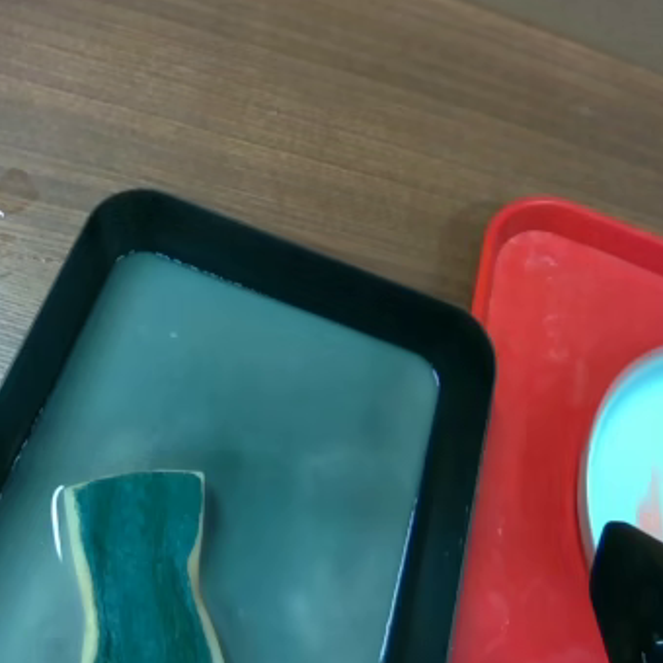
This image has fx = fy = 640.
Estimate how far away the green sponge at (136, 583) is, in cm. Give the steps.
Real span ≈ 4.1 cm
Edges: (82, 590), (196, 576)
Apparent span = √((196 − 82)² + (590 − 576)²) = 115 px
Distance = focal length × real span ÷ apparent span = 640 × 4.1 ÷ 115 = 22.8 cm
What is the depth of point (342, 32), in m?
0.396
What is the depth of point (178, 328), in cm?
29.5
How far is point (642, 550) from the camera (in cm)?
8.3
